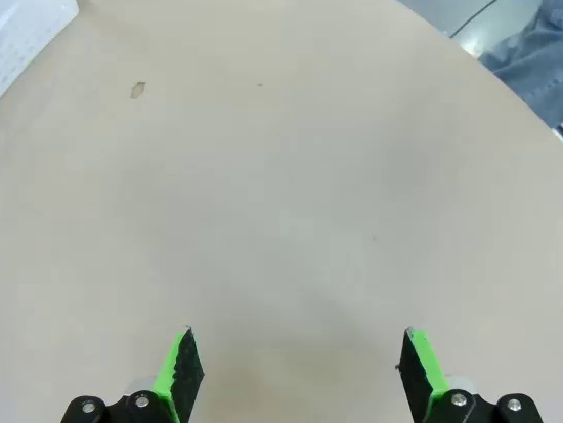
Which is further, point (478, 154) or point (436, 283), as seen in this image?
point (478, 154)

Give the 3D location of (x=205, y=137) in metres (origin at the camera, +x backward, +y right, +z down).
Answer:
(-0.268, -0.057, -0.055)

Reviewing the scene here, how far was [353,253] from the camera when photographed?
0.260 metres

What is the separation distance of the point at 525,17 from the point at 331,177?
6.838 feet

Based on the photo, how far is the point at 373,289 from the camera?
0.256m

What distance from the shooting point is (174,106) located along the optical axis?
0.892 ft

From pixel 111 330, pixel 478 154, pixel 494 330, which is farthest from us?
pixel 478 154

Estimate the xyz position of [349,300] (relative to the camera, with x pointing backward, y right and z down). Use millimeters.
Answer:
(-252, 48, 62)

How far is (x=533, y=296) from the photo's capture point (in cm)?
26.9

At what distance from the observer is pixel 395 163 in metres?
0.280

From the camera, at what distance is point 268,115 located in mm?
278

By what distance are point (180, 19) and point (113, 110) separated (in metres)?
0.102

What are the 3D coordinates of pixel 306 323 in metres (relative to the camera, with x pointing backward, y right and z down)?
(-0.246, 0.017, 0.076)

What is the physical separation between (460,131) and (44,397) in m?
0.401

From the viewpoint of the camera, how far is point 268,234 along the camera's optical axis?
0.844ft

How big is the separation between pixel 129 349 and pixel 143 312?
2.8cm

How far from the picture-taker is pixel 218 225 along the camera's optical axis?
0.837 ft

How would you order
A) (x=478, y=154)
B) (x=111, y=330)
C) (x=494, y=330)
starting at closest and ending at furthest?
(x=111, y=330), (x=494, y=330), (x=478, y=154)

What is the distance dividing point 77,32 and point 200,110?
15.6 cm

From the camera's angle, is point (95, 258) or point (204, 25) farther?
point (204, 25)

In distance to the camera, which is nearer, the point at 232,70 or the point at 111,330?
the point at 111,330

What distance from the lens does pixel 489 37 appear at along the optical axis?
1.433m

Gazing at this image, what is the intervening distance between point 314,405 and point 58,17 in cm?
38.7
